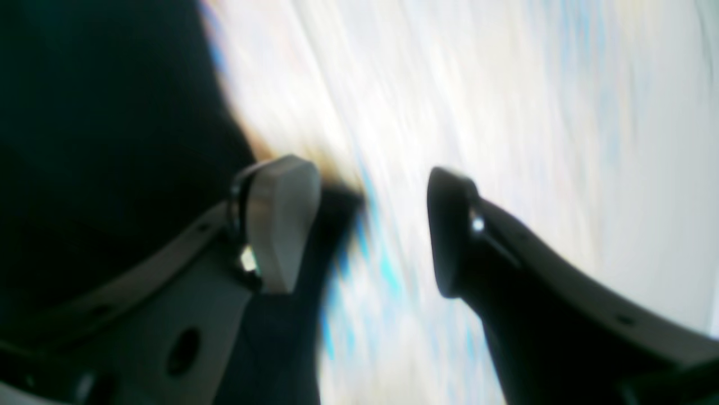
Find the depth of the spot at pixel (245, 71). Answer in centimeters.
Around 22.9 cm

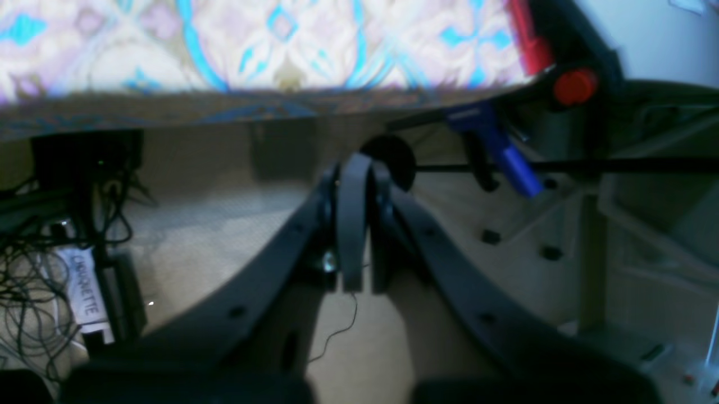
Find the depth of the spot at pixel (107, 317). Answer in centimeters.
Around 69.9 cm

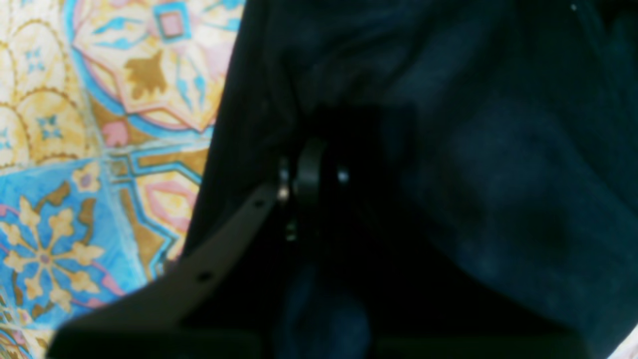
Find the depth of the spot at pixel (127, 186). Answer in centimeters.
Around 12.5 cm

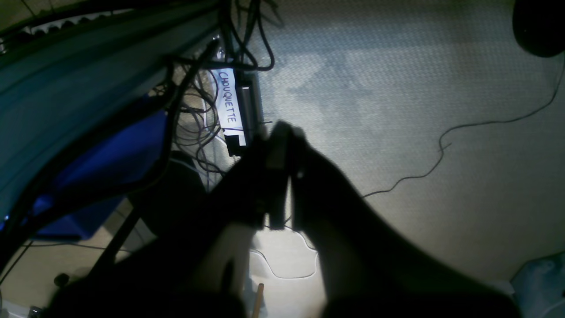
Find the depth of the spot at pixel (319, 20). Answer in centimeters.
Around 51.6 cm

